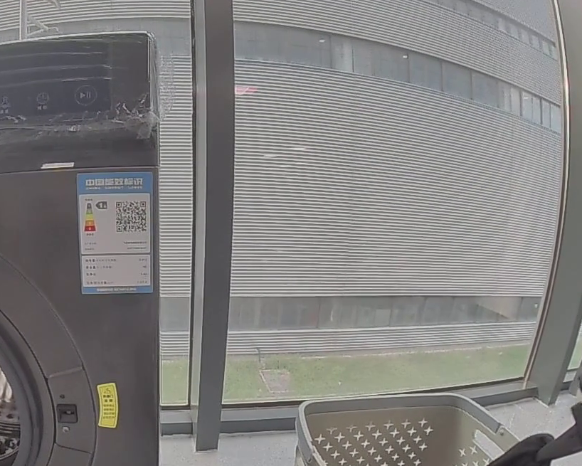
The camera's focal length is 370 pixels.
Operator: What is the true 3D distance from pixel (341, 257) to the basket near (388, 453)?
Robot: 59.3 centimetres.
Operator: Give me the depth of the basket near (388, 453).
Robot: 68.8 centimetres.
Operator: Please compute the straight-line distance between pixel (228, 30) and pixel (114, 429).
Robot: 85.8 centimetres.
